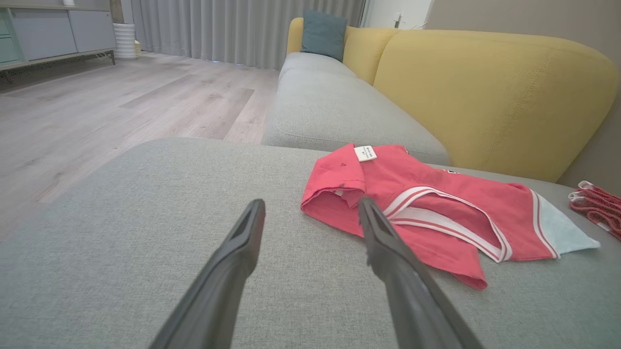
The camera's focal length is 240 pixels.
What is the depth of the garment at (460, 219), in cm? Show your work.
Real size ≈ 31.0 cm
Opposite edges: (320, 159), (549, 258)
Size in the image = √((549 - 320)² + (258 - 159)²) = 249 px
Distance from the camera = focal length × real size / size in the image = 240 × 31.0 / 249 = 29.9 cm
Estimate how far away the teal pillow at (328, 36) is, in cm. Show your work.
Real size ≈ 43.1 cm
Opposite edges: (303, 31), (343, 39)
Size in the image = √((343 - 303)² + (39 - 31)²) = 41 px
Distance from the camera = focal length × real size / size in the image = 240 × 43.1 / 41 = 252.3 cm
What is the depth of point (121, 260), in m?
0.216
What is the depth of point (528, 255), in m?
0.277
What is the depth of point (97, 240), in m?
0.232
